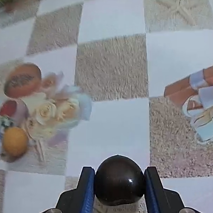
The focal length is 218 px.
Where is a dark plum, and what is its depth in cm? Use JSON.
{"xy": [120, 185], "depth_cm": 10.7}
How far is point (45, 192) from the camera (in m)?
0.166
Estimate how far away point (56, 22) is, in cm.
22.2
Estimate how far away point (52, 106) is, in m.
0.190
